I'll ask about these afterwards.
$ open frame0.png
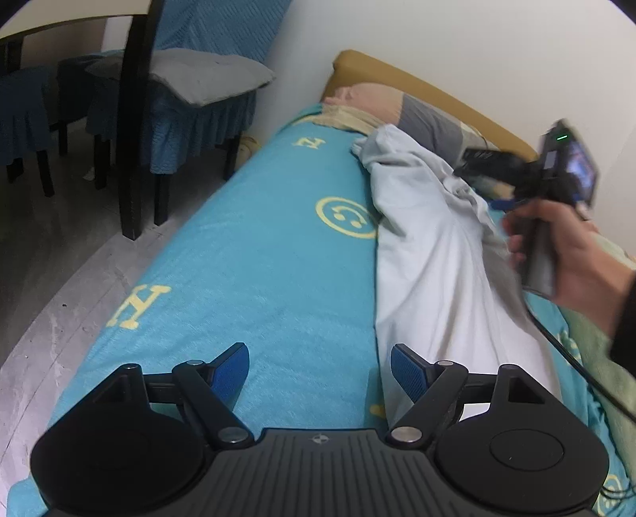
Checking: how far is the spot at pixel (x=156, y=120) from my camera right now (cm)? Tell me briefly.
Looks like 54.0cm.
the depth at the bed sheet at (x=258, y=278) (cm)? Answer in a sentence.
The bed sheet at (x=258, y=278) sits about 21.7cm away.
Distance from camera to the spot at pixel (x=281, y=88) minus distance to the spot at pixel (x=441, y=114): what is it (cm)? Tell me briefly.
Roughly 40.7cm farther from the camera.
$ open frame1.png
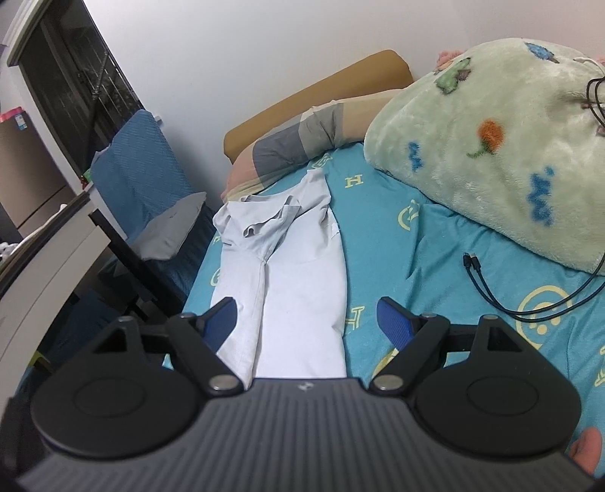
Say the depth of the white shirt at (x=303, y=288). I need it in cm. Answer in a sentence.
The camera is 39.3cm from the white shirt at (x=303, y=288).
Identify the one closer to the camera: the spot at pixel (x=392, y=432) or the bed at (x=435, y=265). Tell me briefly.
Should be the spot at pixel (x=392, y=432).
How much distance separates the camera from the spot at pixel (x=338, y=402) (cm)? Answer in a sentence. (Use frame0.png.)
I'd estimate 16.8cm.
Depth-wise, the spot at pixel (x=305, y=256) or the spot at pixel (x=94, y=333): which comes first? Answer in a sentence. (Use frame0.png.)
The spot at pixel (x=305, y=256) is nearer.
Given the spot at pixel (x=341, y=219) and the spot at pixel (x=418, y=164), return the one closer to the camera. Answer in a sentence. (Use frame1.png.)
The closer one is the spot at pixel (x=418, y=164).
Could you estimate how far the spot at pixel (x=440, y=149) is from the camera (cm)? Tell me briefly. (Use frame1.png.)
Looks like 36.9cm.
